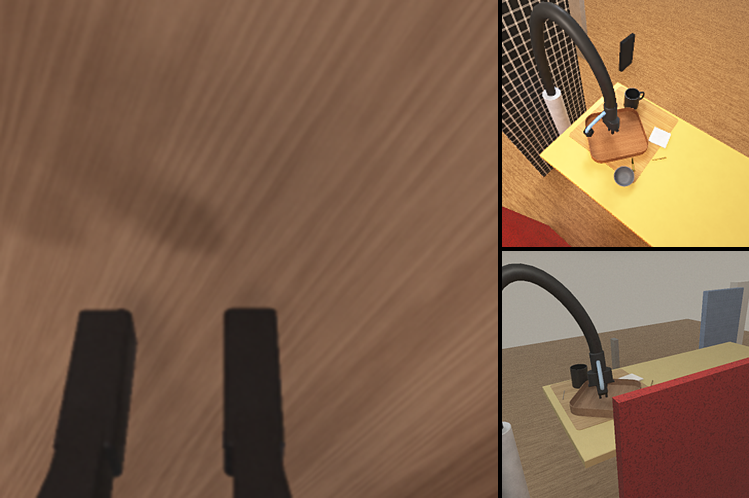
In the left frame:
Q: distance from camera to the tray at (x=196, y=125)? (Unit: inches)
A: About 4.2 inches.
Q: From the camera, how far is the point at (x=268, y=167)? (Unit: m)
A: About 0.112 meters.
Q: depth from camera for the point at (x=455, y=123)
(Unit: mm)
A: About 105 millimeters.
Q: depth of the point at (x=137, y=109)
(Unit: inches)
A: About 4.2 inches.
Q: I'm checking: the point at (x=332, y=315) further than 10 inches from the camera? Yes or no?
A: No.
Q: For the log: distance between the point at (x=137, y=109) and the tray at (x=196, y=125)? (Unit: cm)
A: About 1.0 centimeters.
